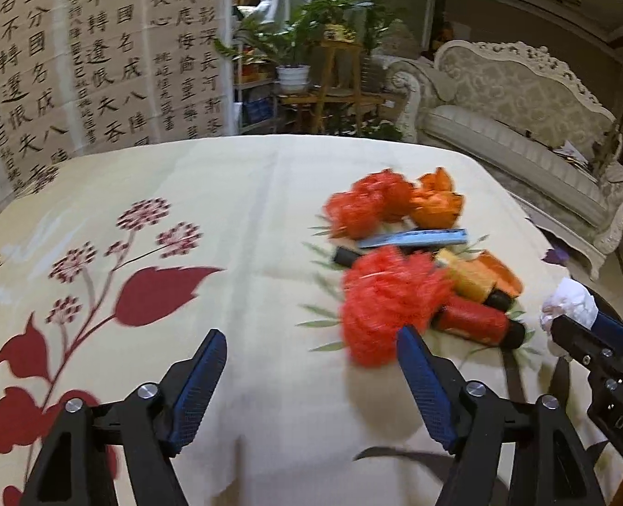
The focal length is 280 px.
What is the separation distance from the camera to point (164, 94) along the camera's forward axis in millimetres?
784

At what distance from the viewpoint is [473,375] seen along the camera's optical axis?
14.4cm

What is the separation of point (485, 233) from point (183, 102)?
1046 millimetres

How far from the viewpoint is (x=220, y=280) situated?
0.190 meters

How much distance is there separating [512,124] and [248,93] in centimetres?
177.8

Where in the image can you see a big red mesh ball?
[387, 304]

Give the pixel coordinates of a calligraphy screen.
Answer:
(76,53)

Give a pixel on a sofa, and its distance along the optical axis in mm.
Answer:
(524, 135), 1241 mm

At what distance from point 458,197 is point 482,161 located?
1.494m

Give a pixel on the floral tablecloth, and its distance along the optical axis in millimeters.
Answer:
(238,209), 252 millimeters

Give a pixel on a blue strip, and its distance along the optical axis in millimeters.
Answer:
[413, 237], 210 millimeters

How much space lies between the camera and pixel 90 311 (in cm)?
15.7

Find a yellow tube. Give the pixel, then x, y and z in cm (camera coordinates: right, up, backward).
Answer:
(468, 276), at (11.2, -1.6, -17.9)

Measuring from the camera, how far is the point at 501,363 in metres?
0.149

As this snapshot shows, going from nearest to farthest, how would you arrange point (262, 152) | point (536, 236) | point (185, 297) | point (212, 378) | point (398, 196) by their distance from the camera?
point (212, 378) → point (185, 297) → point (398, 196) → point (536, 236) → point (262, 152)

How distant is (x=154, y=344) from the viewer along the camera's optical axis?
14.8cm

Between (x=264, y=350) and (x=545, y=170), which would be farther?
(x=545, y=170)

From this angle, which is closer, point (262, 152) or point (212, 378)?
point (212, 378)

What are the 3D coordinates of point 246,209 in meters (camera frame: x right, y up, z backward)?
(-0.060, 0.040, -0.253)

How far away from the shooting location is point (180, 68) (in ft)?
2.535

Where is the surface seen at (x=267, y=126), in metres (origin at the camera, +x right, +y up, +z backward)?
(-0.251, 0.732, -1.506)

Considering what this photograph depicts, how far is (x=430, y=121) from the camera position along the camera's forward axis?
4.703 ft

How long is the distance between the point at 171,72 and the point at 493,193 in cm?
102.1
